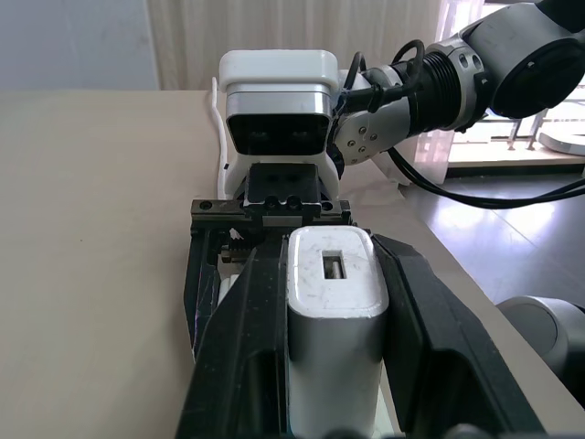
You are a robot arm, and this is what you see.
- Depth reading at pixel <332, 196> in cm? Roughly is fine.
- 20 centimeters
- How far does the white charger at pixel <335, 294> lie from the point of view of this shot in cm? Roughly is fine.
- 8 centimeters
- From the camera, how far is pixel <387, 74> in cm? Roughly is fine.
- 26 centimeters
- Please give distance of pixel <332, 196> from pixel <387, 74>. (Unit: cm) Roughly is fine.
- 12 centimeters
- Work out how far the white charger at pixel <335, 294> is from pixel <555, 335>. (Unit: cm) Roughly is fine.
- 33 centimeters
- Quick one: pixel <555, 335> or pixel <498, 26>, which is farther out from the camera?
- Pixel <555, 335>
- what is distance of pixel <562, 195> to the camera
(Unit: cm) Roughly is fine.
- 27 centimeters
